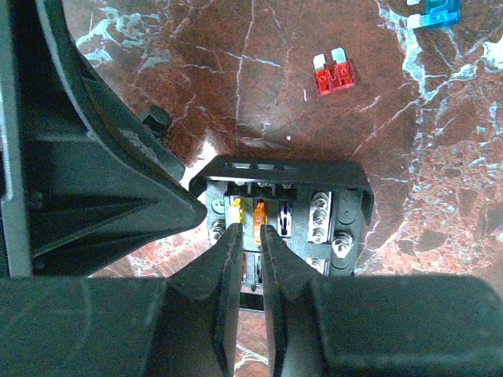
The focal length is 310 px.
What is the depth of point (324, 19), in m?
0.139
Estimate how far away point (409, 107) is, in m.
0.147
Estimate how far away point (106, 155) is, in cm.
9.9
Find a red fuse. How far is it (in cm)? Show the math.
Location: (334, 76)
Edges: (315, 76), (351, 65)
Size in the image = √((351 − 315)² + (76 − 65)²) = 38 px
True size ≈ 1.7 cm
Depth = focal length × true size ÷ size in the image = 310 × 1.7 ÷ 38 = 13.9 cm
